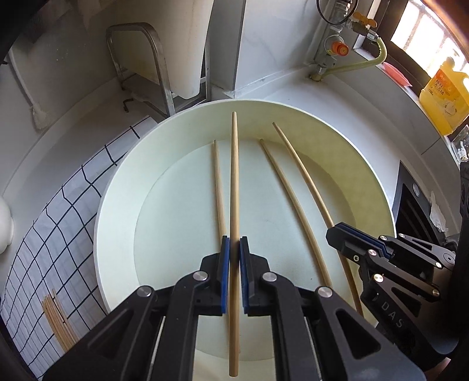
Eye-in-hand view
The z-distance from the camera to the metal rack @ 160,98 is 250 mm.
